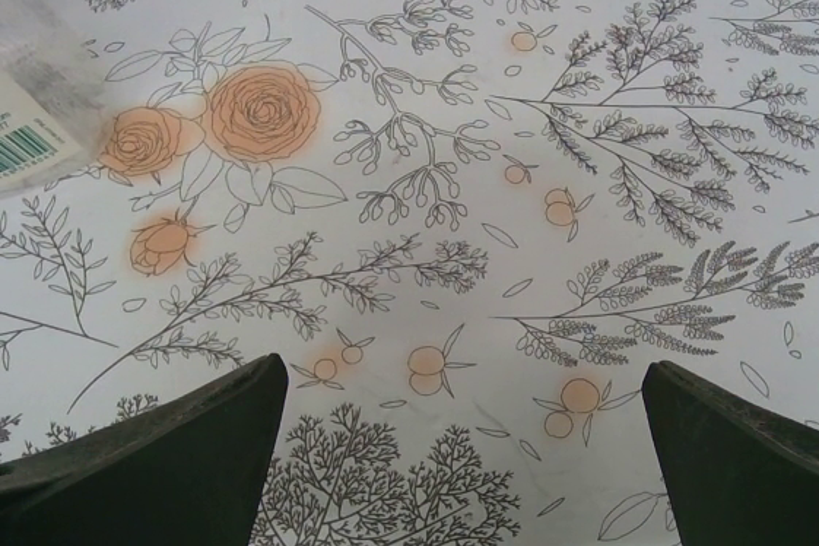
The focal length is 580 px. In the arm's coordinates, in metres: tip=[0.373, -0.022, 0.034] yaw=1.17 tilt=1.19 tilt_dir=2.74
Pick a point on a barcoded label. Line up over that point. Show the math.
Barcoded label: at (22, 142)
Going straight down, the gripper lands at: (462, 388)
Gap right in the image: about -0.129 m
Gap up in the image: about 0.065 m
Image right, in the arm's axes = (cos(yaw), sin(yaw)) = (cos(1.17), sin(1.17)) = (0.390, 0.921)
Image up, in the arm's axes = (-sin(yaw), cos(yaw)) = (-0.921, 0.390)
Move = gap right * image right + gap up * image up = -0.129 * (0.390, 0.921) + 0.065 * (-0.921, 0.390) = (-0.110, -0.093) m
New position = tip + move = (0.373, -0.022) + (-0.110, -0.093) = (0.263, -0.115) m
Length of the move = sqrt((-0.110)^2 + (-0.093)^2) = 0.144 m
Lined up before the move (within 0.02 m)? 0.144 >= 0.02, so no
